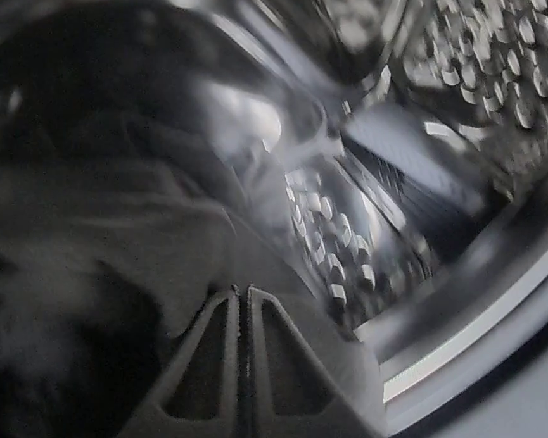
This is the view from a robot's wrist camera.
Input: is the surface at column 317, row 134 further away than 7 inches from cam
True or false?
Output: True
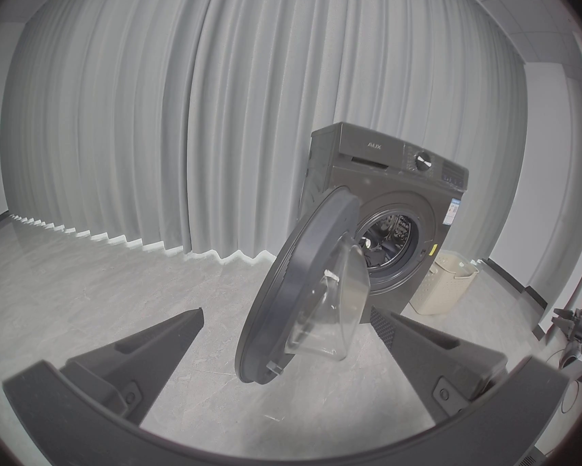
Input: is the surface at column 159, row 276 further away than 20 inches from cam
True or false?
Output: True
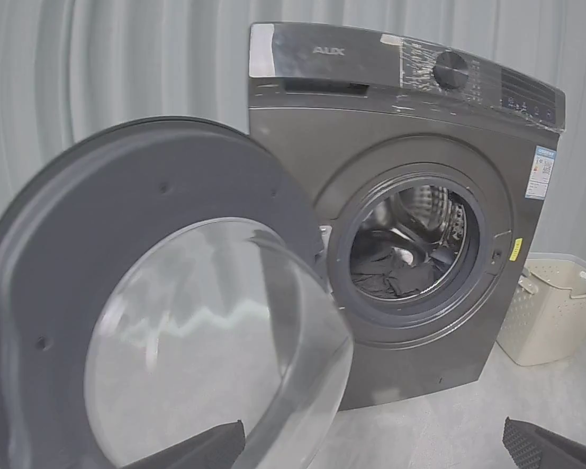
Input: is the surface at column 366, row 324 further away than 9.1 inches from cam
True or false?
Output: True
